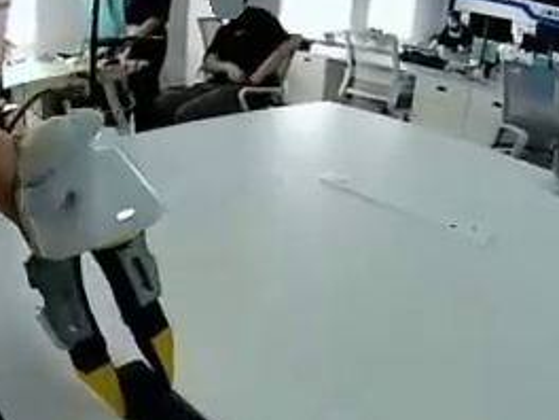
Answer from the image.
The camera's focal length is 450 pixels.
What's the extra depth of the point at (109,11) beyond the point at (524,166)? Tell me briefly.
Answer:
2.8 ft more distance.
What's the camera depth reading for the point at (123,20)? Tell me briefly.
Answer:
Around 6.2 ft.
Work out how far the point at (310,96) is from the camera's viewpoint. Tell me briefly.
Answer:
Close to 12.1 ft.
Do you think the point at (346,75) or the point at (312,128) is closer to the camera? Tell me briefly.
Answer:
The point at (312,128), it seems.
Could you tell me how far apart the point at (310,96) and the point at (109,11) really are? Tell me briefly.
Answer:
About 7.0 ft, straight-line.
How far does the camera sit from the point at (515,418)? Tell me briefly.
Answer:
Estimated at 1.0 ft.
